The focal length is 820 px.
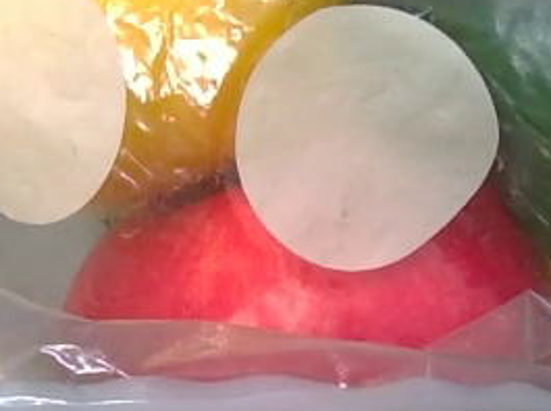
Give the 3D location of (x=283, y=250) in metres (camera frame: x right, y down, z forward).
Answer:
(0.001, 0.006, 0.105)

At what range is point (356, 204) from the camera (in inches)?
4.17

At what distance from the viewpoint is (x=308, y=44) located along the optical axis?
10.7 cm

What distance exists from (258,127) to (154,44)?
0.054 feet

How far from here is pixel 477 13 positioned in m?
0.11

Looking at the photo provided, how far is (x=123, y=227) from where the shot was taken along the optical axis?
0.357 feet

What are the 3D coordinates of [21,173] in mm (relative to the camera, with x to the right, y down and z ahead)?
(-32, -4, 109)

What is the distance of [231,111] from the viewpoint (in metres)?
0.11

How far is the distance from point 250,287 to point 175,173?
0.058 feet

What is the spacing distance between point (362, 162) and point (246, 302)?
0.92 inches

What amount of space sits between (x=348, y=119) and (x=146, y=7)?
0.03m

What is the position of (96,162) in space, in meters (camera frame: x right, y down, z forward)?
(-0.023, -0.005, 0.108)

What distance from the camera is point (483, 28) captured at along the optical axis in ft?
0.35

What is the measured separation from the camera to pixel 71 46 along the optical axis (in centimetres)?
10.8

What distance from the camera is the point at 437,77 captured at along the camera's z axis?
0.348 feet

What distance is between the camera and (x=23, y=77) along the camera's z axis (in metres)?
0.11
